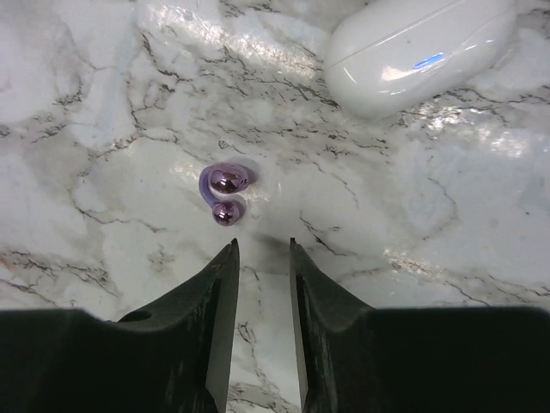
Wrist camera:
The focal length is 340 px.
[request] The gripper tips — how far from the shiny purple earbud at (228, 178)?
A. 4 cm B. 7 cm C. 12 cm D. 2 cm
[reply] A.
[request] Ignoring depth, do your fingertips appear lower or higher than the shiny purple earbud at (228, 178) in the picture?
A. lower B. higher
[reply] A.
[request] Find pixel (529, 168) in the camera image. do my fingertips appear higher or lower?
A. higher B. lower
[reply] B.
